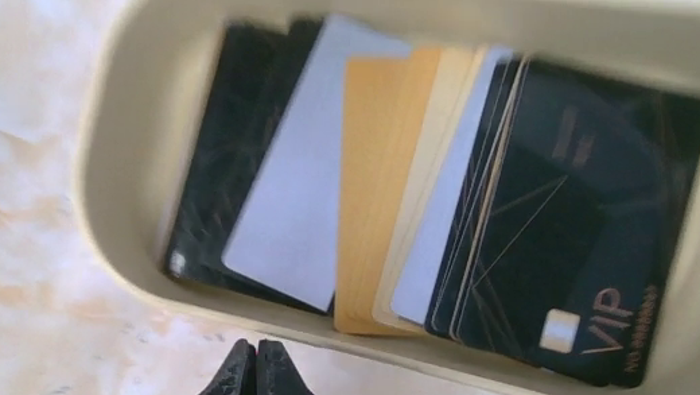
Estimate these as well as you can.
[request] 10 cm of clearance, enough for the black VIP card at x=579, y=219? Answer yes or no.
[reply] yes
